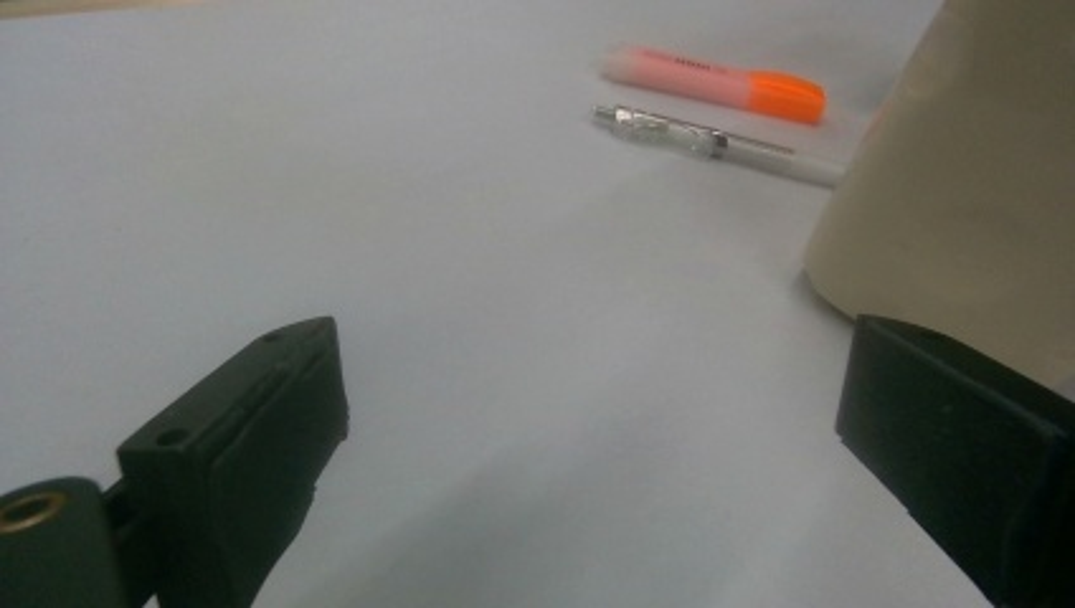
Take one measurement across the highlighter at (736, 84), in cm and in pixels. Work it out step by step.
Physical span ≈ 11.6 cm
Edge pixels: (607, 56), (822, 104)
Apparent span = √((822 − 607)² + (104 − 56)²) = 220 px
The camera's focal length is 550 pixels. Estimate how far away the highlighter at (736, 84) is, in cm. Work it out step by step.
Depth = focal length × physical span ÷ apparent span = 550 × 11.6 ÷ 220 = 29.0 cm
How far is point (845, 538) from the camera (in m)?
0.14
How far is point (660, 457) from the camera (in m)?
0.15
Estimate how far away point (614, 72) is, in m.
0.30
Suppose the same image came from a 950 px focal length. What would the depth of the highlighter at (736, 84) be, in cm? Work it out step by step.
Depth = focal length × physical span ÷ apparent span = 950 × 11.6 ÷ 220 = 50.1 cm
